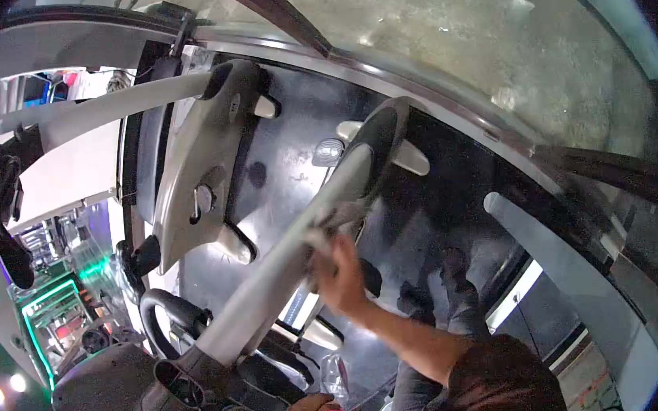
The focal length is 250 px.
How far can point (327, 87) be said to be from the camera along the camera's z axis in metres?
1.03

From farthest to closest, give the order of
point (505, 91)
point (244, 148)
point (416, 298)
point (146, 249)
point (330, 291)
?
point (244, 148) → point (416, 298) → point (146, 249) → point (505, 91) → point (330, 291)

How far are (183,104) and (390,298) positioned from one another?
1648 millimetres

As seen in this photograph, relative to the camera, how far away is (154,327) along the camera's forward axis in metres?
0.33

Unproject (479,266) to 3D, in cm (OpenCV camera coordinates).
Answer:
(76.4, 30.2, 104.1)

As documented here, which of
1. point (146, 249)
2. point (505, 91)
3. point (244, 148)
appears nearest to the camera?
point (505, 91)

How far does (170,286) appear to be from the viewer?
1939mm

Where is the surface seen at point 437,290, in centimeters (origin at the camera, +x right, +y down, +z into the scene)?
(56.4, 43.2, 111.9)

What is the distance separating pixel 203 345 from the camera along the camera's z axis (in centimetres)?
23.4

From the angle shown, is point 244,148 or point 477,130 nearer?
point 477,130

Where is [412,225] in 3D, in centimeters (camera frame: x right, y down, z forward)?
(40.3, 9.5, 113.5)

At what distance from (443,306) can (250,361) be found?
1.12 metres

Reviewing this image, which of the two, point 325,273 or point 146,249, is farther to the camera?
point 146,249

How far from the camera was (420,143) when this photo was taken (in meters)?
0.98

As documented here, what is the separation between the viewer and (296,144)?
1217 millimetres

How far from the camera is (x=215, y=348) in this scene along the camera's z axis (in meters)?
0.24

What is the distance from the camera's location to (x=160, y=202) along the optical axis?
96.6cm

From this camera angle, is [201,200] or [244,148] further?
[244,148]

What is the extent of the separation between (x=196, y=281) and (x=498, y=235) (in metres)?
2.24

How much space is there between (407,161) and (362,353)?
1448 mm

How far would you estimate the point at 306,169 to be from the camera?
1.26 m

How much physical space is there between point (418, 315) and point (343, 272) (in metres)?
1.03

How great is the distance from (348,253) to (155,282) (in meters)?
2.47
